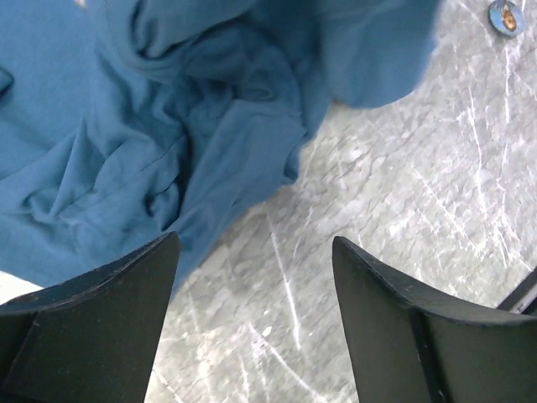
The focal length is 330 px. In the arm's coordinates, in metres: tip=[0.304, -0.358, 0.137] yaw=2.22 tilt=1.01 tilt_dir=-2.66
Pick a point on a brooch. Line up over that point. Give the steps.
Brooch: pixel (506, 15)
Spot straight below the gripper: (223, 241)
Offset right in the picture ≈ 0.290 m
Offset up in the picture ≈ 0.240 m
Picture right, in the arm's axes = (cos(yaw), sin(yaw)) = (cos(2.22), sin(2.22)) = (-0.605, 0.797)
Picture up, in the arm's axes = (-sin(yaw), cos(yaw)) = (-0.797, -0.605)
Move = offset right · picture right + offset up · picture up = 0.290 · (-0.605, 0.797) + 0.240 · (-0.797, -0.605) = (-0.367, 0.086) m
Goal = tip + move = (0.304, -0.358) + (-0.367, 0.086) = (-0.063, -0.272) m
Distance to move = √((-0.367)² + 0.086²) = 0.377 m
Lined up to begin with (within 0.02 m)? 0.377 ≥ 0.02, so no
